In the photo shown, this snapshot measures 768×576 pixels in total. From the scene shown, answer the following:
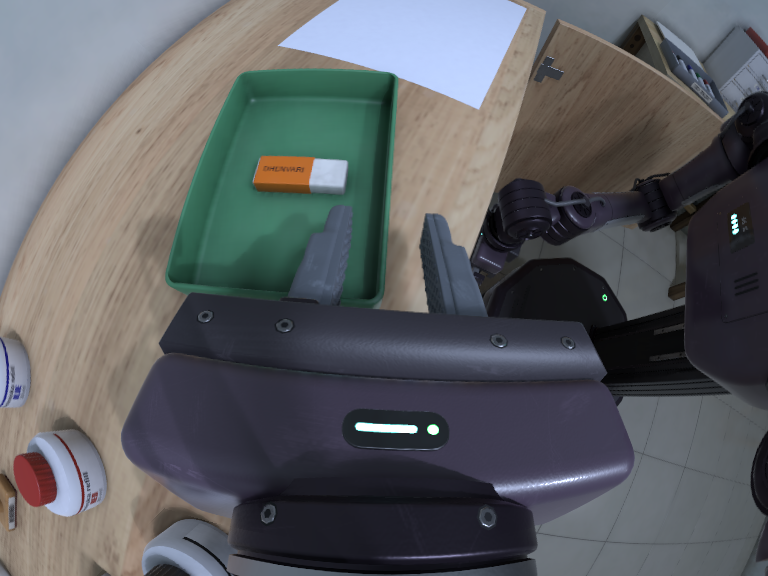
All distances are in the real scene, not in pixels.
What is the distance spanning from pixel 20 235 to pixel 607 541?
181.7cm

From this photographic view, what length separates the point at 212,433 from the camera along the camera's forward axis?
0.158 ft

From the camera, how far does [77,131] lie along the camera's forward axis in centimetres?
20.3

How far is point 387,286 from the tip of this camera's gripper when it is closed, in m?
0.047

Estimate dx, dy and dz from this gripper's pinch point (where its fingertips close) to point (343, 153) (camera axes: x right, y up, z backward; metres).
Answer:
(-0.030, 0.065, -0.056)

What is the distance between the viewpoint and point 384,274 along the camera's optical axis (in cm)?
16.4

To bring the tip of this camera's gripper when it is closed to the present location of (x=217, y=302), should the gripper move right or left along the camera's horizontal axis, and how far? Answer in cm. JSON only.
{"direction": "left", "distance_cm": 4.4}

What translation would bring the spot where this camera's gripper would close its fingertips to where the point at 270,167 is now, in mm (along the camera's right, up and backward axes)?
(-76, 49, -35)

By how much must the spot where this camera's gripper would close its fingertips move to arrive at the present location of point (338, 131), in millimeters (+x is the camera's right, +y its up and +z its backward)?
(-35, 86, -61)

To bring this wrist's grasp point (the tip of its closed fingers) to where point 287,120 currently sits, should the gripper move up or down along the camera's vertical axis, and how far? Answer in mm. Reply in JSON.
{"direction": "up", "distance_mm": 99}

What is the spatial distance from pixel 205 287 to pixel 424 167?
0.165 metres

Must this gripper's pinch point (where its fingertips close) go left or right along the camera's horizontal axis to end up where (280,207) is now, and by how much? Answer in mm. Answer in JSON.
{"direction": "left", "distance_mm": 70}

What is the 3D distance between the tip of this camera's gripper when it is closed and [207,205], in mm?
127

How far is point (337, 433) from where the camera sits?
5.2 cm

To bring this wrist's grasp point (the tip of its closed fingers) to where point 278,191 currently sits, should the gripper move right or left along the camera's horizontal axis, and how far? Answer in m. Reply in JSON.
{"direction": "left", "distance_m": 0.072}

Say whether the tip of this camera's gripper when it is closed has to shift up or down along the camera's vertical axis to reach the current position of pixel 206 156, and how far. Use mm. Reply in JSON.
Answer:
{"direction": "up", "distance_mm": 55}

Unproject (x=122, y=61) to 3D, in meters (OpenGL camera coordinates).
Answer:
(-0.283, 0.245, -0.209)

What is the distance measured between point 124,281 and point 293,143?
16.2 cm

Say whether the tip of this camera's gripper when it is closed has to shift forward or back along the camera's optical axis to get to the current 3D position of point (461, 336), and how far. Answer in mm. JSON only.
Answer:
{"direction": "back", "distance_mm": 87}

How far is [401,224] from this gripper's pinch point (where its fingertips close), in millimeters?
50
